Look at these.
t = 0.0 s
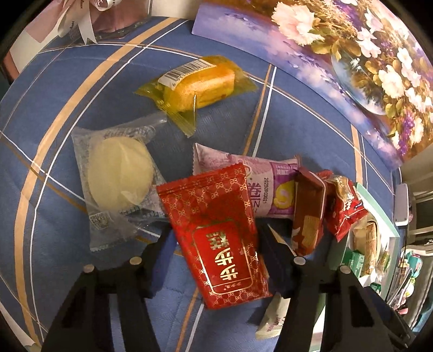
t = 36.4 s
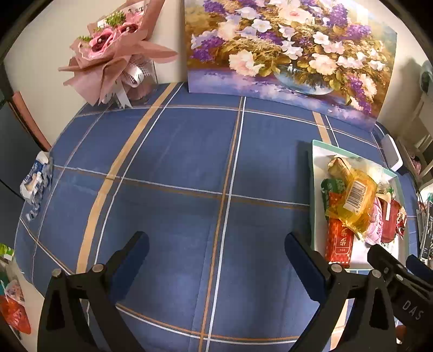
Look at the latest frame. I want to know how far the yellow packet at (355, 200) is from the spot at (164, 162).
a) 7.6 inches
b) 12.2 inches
b
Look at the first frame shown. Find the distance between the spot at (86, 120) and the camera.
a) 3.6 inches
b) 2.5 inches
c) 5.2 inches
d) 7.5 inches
c
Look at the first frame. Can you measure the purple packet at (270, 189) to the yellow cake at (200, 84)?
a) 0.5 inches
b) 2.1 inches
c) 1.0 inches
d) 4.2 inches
d
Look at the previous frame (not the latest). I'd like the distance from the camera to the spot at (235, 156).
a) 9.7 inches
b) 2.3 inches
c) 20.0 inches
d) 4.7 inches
d
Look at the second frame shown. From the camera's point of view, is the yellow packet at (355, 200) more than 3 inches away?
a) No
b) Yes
b
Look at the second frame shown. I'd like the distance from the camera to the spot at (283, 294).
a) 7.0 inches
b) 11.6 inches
a
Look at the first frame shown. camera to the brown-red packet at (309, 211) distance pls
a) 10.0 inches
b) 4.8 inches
b
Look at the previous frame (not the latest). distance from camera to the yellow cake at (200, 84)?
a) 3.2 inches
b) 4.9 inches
b
